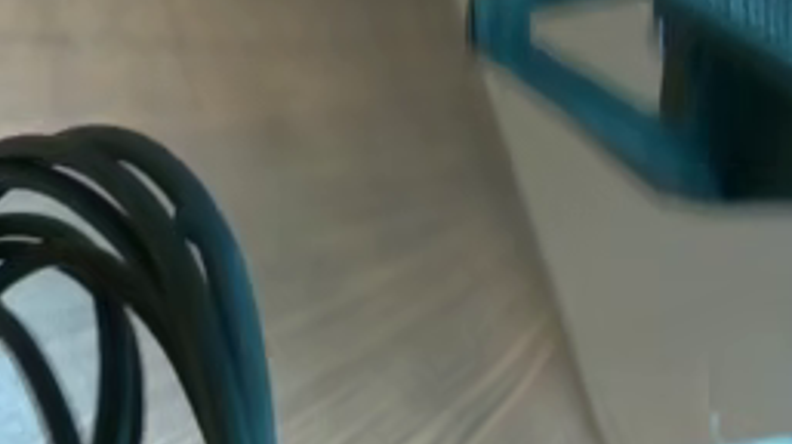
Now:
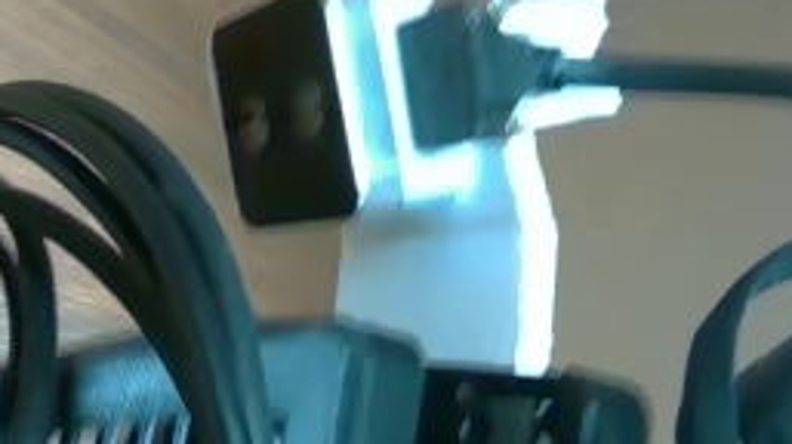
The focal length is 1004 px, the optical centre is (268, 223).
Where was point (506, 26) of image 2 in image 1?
out of view
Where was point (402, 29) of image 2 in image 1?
out of view
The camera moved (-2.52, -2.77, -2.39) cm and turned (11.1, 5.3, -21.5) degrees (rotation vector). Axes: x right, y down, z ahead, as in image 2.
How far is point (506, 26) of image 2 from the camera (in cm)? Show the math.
Match in image 1: out of view, so can't triangulate
Depth ≈ 16.0 cm
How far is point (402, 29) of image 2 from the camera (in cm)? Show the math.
Match in image 1: out of view, so can't triangulate
Depth ≈ 16.3 cm
